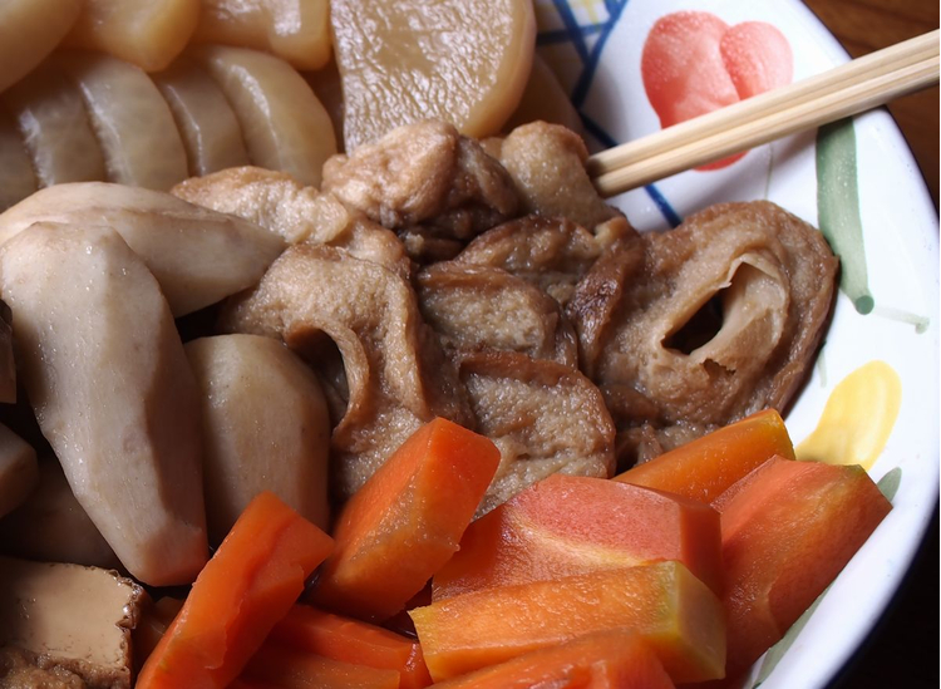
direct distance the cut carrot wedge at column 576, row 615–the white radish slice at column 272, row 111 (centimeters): 14
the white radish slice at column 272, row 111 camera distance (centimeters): 28
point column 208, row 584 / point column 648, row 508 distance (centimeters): 7
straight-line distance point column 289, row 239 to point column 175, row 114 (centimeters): 5
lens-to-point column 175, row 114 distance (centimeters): 28
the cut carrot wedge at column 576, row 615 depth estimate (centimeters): 20
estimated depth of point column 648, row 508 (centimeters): 21
